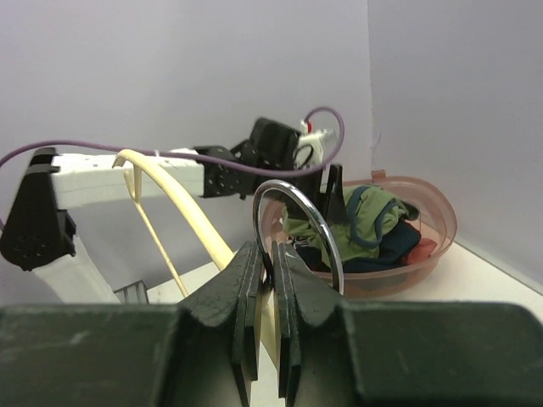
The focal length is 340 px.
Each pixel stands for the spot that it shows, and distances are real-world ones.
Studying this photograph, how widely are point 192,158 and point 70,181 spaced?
0.147 m

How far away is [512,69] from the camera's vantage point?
1.838 ft

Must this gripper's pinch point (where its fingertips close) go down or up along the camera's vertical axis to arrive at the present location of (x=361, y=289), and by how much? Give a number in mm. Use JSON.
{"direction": "down", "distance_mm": 155}

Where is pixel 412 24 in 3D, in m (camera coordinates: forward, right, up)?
(0.700, 0.303, 0.378)

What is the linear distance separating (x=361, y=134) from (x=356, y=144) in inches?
1.25

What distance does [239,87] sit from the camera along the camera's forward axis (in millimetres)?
750

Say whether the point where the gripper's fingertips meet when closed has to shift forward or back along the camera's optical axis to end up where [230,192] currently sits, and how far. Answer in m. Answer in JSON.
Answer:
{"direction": "forward", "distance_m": 0.325}

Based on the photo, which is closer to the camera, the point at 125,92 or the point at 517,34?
the point at 517,34

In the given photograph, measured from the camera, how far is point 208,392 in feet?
0.138

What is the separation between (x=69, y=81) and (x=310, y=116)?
21.10 inches

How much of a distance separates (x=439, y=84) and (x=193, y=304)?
0.777 metres

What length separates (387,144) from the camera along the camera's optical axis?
937 mm

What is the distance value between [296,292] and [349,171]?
0.947 m

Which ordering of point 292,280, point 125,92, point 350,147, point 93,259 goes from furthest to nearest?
point 350,147
point 93,259
point 125,92
point 292,280

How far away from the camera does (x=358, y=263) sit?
0.624 meters

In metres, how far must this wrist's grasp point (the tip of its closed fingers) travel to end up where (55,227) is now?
0.351

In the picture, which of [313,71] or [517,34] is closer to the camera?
[517,34]

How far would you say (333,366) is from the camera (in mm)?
43

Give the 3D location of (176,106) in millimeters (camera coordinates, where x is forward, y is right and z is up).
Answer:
(710, -200, 205)

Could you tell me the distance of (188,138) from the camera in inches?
29.62

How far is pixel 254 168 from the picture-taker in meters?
0.472

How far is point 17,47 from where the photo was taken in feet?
1.847

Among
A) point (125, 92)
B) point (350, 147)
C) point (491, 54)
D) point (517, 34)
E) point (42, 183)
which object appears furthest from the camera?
point (350, 147)

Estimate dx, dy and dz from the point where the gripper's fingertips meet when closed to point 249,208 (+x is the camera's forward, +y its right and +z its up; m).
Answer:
(0.747, -0.050, 0.003)

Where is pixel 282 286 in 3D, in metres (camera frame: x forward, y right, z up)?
(0.095, 0.003, -0.024)

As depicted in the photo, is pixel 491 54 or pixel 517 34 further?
pixel 491 54

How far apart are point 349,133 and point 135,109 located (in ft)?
1.852
